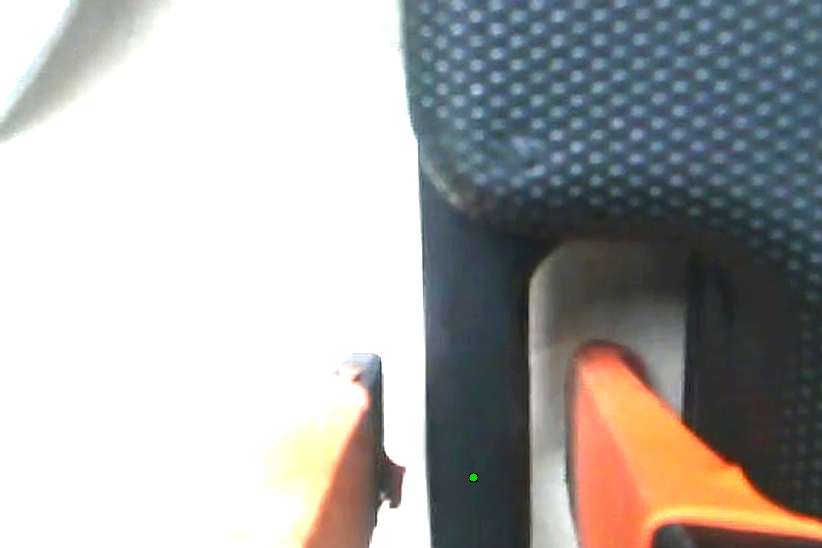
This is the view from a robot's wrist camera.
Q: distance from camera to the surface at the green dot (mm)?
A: 111
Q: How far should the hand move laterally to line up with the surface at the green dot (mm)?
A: 1 to the left
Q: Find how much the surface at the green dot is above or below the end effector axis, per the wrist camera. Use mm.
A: 5 down
